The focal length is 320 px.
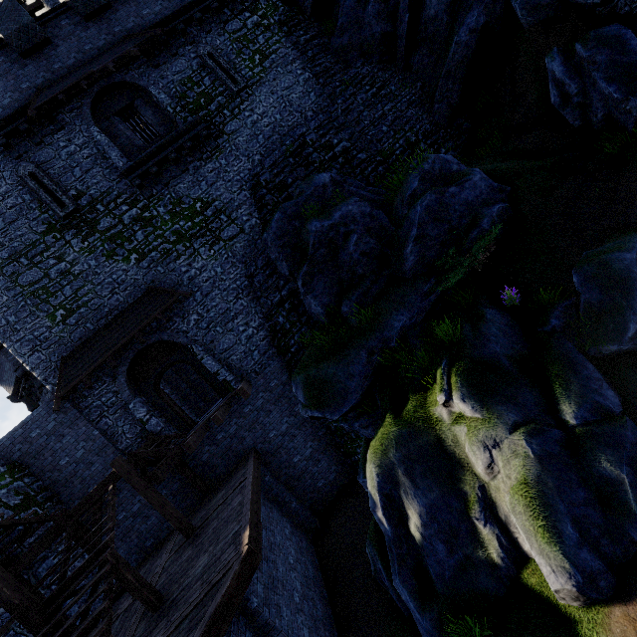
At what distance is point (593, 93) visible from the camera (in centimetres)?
952

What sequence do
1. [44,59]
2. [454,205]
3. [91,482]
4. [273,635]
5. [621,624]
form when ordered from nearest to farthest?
1. [621,624]
2. [273,635]
3. [454,205]
4. [91,482]
5. [44,59]

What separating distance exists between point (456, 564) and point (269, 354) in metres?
9.68

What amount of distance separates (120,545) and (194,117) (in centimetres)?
1753

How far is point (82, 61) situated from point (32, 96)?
249 cm

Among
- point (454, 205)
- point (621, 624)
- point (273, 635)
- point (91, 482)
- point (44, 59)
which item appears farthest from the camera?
point (44, 59)

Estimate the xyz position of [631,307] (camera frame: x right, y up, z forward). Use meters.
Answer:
(6.35, 0.23, 6.46)

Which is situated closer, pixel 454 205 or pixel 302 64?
pixel 454 205

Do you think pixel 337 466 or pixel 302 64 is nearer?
pixel 337 466

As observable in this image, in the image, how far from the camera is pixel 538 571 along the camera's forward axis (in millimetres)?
5500

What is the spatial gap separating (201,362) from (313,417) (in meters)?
6.42

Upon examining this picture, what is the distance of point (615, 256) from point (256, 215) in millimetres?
12404

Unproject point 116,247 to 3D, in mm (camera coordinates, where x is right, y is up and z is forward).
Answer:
(-8390, 2962, 13258)

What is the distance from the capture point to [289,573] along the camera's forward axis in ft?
28.8

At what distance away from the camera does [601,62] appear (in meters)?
8.83

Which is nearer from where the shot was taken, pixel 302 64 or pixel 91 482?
pixel 91 482

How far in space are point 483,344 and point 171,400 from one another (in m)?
12.8

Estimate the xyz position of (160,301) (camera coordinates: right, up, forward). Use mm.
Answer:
(-6350, 701, 12820)

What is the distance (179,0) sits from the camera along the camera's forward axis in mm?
14383

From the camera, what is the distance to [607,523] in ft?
16.8

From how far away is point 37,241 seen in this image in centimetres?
1274

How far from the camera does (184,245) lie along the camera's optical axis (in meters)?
13.8

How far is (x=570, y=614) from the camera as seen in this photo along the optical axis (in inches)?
192
